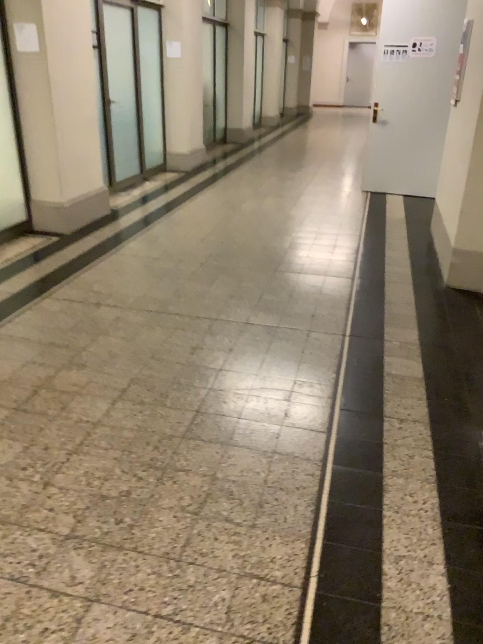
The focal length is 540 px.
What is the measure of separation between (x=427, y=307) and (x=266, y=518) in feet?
7.36

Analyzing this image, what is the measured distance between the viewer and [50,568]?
1715 millimetres

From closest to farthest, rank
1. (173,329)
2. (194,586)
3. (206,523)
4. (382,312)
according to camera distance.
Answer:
(194,586), (206,523), (173,329), (382,312)

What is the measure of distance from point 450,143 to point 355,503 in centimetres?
375

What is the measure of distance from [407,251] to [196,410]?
294cm

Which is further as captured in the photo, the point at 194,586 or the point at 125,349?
the point at 125,349

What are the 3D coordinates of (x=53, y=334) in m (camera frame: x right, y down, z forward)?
(-1.11, 0.12, 3.19)

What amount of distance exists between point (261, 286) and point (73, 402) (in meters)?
1.78

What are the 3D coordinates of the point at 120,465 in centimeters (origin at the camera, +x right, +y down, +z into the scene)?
(-48, 60, 216)

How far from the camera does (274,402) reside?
102 inches

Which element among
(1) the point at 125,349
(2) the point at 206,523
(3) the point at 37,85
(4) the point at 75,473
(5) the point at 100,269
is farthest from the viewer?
(3) the point at 37,85

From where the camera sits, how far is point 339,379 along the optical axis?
2783 millimetres

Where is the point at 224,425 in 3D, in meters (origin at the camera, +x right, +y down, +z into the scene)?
(-0.07, 0.50, 2.43)

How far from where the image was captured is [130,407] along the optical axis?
2.53 meters

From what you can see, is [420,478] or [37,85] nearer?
[420,478]

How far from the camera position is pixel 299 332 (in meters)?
3.27

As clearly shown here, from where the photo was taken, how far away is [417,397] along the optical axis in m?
2.66

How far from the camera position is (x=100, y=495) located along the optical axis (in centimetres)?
200

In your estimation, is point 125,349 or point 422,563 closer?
point 422,563

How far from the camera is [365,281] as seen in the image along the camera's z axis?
13.4ft

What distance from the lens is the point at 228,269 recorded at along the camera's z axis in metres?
4.28

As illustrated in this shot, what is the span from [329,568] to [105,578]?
71cm

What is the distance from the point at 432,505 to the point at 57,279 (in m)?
3.07
